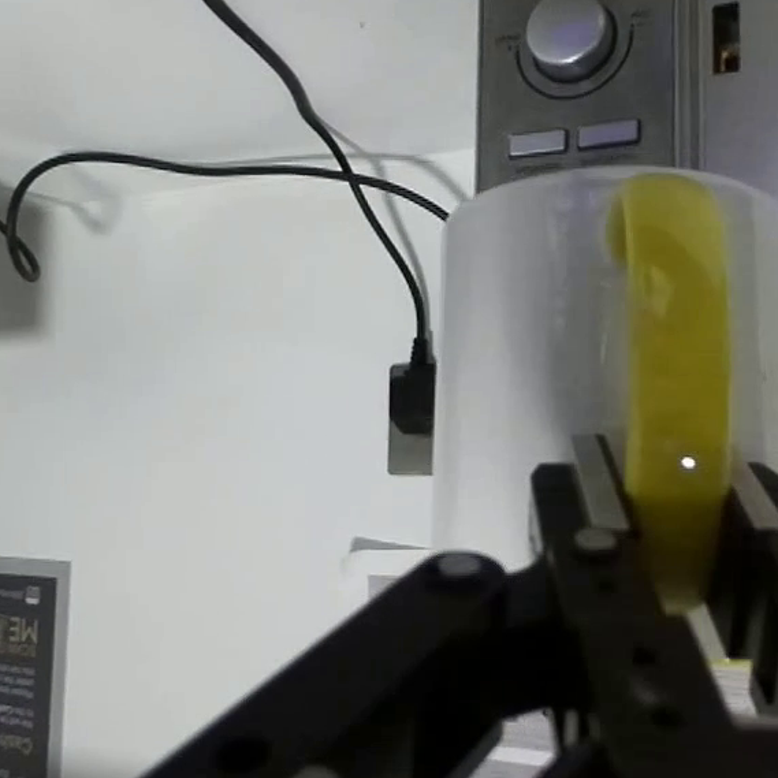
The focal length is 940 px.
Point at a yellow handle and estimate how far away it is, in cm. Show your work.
Pixel: (665, 226)
Opposite edges: (630, 394), (729, 389)
Apparent size = sqrt((729 - 630)**2 + (394 - 389)**2) = 99 px
Physical size ~ 1.6 cm
Depth = focal length * physical size / apparent size = 940 * 1.6 / 99 = 15.2 cm
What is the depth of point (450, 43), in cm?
54.5
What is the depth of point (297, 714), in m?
0.093
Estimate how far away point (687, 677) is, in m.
0.092
